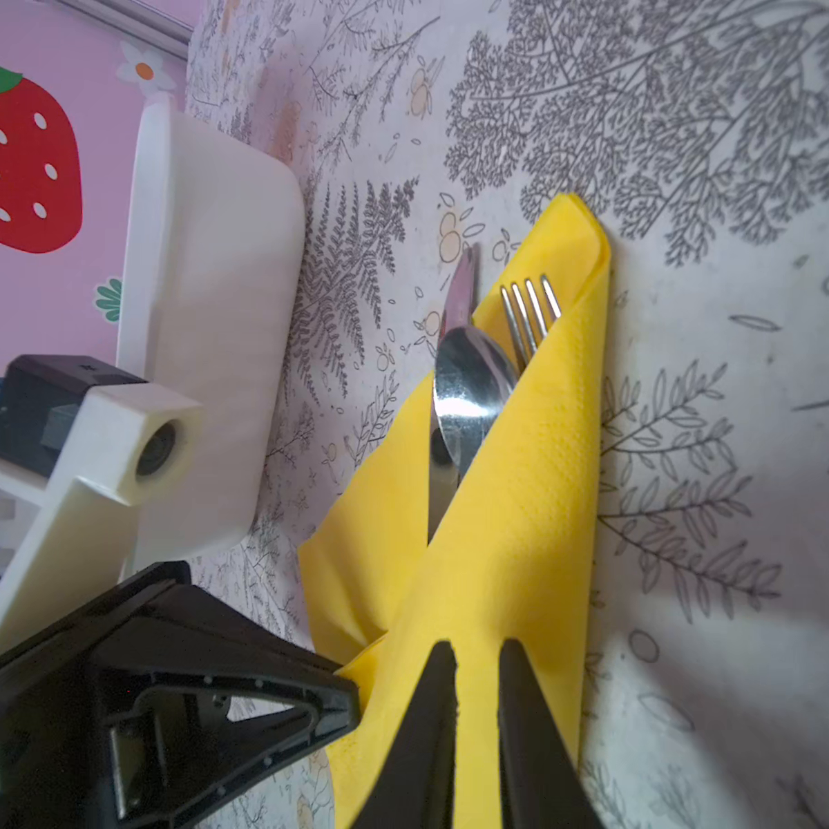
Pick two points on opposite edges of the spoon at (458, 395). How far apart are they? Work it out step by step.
Physical size ≈ 1.8 cm
Edge pixels: (433, 382), (497, 417)
Size in the image = √((497 - 433)² + (417 - 382)²) = 73 px
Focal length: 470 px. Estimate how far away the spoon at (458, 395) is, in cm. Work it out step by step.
Distance from the camera = focal length × physical size / size in the image = 470 × 1.8 / 73 = 11.6 cm
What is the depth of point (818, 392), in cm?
7.7
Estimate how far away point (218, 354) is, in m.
0.230
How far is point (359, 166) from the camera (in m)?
0.205
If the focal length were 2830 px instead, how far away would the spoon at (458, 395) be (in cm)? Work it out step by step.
Distance from the camera = focal length × physical size / size in the image = 2830 × 1.8 / 73 = 69.8 cm
